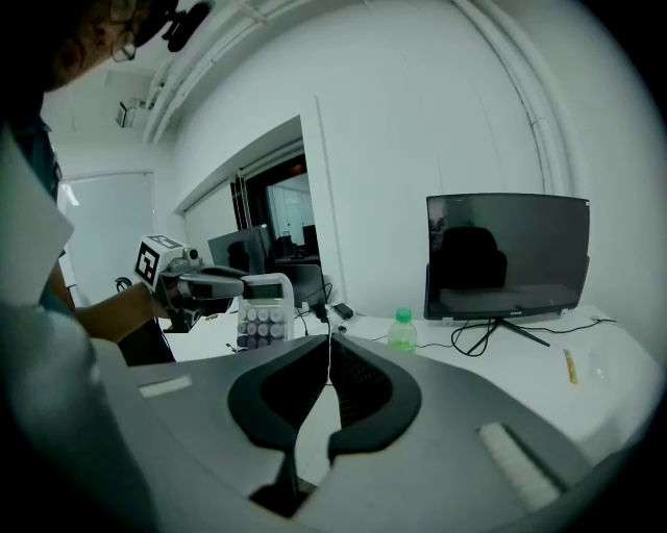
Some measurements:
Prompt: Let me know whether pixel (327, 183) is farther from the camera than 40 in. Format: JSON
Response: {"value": false}

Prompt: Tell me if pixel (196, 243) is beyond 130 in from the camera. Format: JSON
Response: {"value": false}

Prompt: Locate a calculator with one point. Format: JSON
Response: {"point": [262, 309]}

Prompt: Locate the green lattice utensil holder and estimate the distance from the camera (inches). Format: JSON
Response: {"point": null, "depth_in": null}

